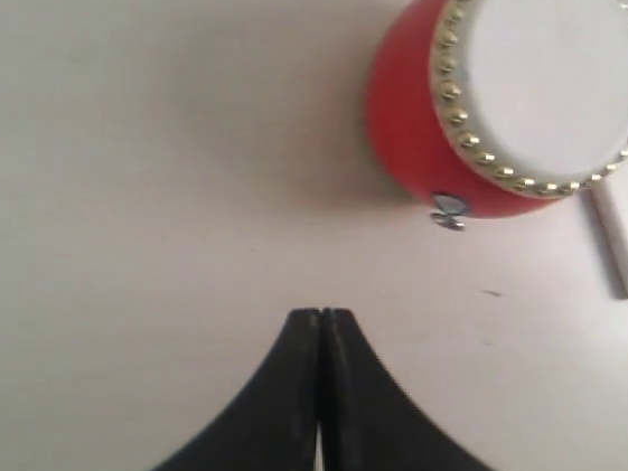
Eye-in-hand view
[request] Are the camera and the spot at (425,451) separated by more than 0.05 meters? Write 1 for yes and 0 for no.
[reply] 1
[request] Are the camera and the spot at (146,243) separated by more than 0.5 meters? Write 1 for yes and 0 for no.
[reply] 0
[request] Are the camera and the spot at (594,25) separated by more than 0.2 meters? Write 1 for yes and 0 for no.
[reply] 1
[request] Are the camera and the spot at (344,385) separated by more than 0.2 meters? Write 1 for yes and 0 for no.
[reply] 0
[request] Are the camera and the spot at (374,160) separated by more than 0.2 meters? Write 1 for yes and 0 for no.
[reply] 1
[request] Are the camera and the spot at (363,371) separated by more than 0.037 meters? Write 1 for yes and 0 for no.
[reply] 1
